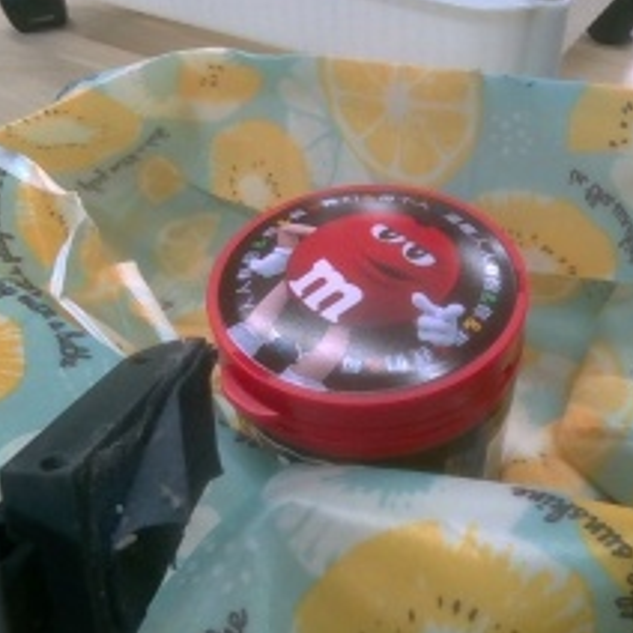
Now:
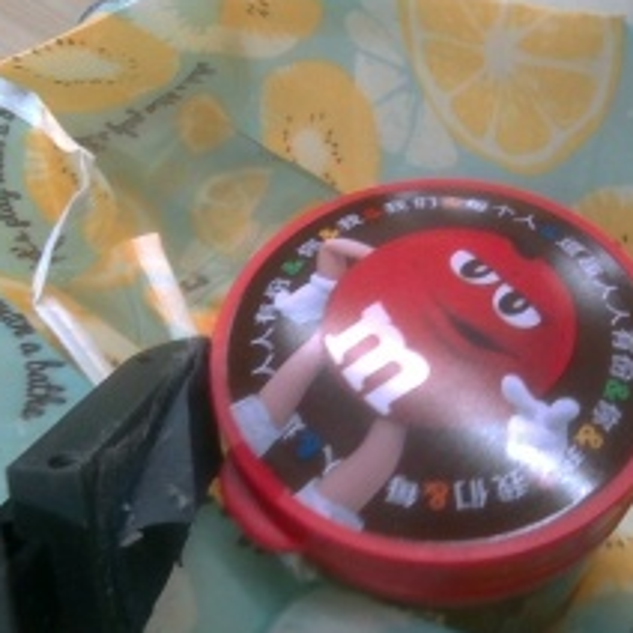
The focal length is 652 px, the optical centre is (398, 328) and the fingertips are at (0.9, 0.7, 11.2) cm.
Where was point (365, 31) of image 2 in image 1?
[294, 93]
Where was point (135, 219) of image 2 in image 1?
[107, 257]
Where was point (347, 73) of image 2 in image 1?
[281, 127]
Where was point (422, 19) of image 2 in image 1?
[337, 81]
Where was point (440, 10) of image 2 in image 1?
[350, 73]
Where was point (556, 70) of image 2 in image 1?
[438, 110]
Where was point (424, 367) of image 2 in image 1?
[359, 293]
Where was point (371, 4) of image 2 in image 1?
[298, 72]
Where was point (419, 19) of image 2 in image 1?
[335, 81]
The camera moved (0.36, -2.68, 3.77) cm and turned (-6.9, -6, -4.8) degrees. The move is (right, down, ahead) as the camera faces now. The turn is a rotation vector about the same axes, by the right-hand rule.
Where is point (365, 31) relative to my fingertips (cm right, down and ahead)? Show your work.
Same point in image 1: (294, 93)
Lens distortion: small
Corrected for the turn = (294, 93) rotated by (6.9, 6, 4.8) degrees = (384, -3)
Shift in y = -3 - 31 = -34 px
Pixels from centre = -3 - 328 = -331 px
Depth = (focal length × move down - pixels from centre × move ahead) / shift = (652 × (-2.68) - (-331) × 3.77) / (-34) = (-1747.36 - (-1247.87)) / (-34) = -499.49 / (-34) = 14.7 cm
Right of the camera = (x - centre x) × depth / focal length = (365 - 398) × 14.7 / 652 = -0.7 cm
Down from the camera = (y - centre y) × depth / focal length = (31 - 328) × 14.7 / 652 = -6.7 cm
From the fingertips = (right, down, depth) - fingertips = (-0.7, -6.7, 14.7) - (0.9, 0.7, 11.2) = (-1.6, -7.4, 3.5) cm
Is that point where the fingertips would close? no
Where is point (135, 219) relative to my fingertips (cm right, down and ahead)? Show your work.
Same point in image 1: (107, 257)
Lens distortion: small
Corrected for the turn = (107, 257) rotated by (6.9, 6, 4.8) degrees = (190, 159)
Shift in y = 159 - 219 = -60 px
Pixels from centre = 159 - 328 = -169 px
Depth = (focal length × move down - pixels from centre × move ahead) / shift = (652 × (-2.68) - (-169) × 3.77) / (-60) = (-1747.36 - (-637.13)) / (-60) = -1110.23 / (-60) = 18.5 cm
Right of the camera = (x - centre x) × depth / focal length = (135 - 398) × 18.5 / 652 = -7.5 cm
Down from the camera = (y - centre y) × depth / focal length = (219 - 328) × 18.5 / 652 = -3.1 cm
From the fingertips = (right, down, depth) - fingertips = (-7.5, -3.1, 18.5) - (0.9, 0.7, 11.2) = (-8.4, -3.8, 7.3) cm
Is that point where the fingertips would close? no
